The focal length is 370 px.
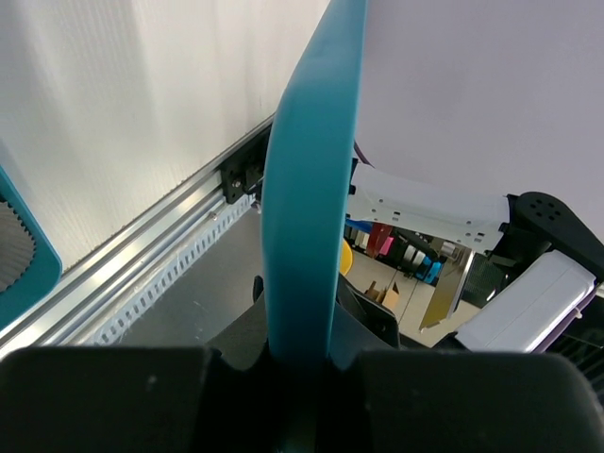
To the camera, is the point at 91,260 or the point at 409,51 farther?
the point at 409,51

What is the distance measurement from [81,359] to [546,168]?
2.629 ft

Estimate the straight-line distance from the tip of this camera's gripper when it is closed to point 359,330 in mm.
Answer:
65

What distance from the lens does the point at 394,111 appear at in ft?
2.460

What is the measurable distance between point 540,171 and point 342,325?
0.743 m

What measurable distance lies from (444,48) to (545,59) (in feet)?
0.512

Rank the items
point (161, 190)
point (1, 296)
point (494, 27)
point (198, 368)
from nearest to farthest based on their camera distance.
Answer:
point (198, 368), point (1, 296), point (161, 190), point (494, 27)

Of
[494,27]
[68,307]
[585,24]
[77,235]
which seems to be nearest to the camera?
[77,235]

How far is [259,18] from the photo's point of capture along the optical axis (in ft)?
1.362

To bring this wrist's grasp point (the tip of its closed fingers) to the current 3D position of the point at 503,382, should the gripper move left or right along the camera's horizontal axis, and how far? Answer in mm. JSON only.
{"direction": "right", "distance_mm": 21}

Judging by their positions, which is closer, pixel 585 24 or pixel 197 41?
pixel 197 41

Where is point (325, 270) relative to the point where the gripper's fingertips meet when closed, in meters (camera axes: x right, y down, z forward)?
(0.007, -0.011, -0.087)

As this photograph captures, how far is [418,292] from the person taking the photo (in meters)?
4.140

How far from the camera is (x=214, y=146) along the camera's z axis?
44.3cm

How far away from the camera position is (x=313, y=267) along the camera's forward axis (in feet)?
0.206

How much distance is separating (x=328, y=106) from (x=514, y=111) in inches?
27.82

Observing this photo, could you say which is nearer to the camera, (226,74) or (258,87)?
(226,74)

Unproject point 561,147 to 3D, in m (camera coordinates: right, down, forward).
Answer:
(0.450, -0.141, 0.640)

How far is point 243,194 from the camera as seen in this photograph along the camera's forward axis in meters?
0.549

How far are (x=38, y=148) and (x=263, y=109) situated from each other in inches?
11.88

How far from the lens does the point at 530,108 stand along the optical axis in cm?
62.3

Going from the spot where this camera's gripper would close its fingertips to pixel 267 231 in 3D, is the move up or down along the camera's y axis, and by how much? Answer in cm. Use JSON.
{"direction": "up", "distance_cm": 1.8}

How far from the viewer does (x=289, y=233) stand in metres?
0.061

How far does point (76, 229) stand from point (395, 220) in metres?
0.355

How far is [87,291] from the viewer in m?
0.353

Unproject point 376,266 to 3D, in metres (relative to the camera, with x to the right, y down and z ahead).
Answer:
(0.842, 0.437, 4.278)

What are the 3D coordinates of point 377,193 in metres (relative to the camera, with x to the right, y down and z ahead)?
(0.092, -0.043, 0.460)
